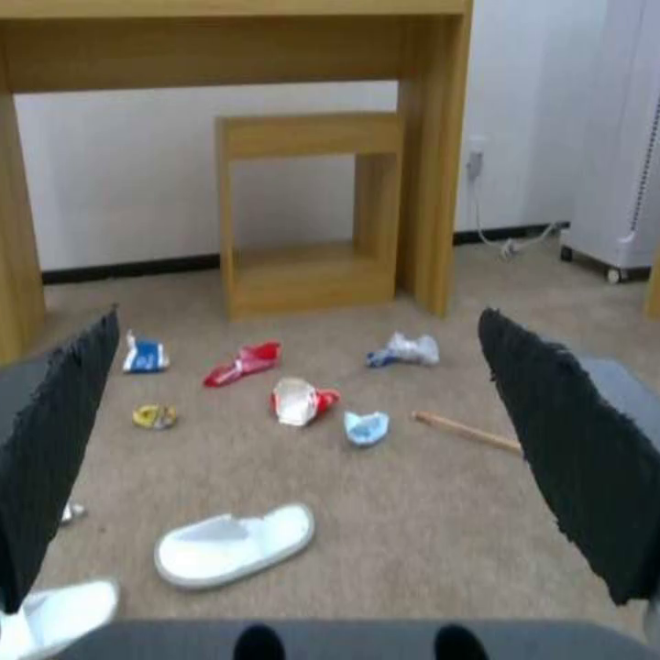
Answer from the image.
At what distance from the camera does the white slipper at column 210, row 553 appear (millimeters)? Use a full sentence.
The depth of the white slipper at column 210, row 553 is 691 millimeters.
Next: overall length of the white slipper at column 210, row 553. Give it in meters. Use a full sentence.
The overall length of the white slipper at column 210, row 553 works out to 0.258 meters.
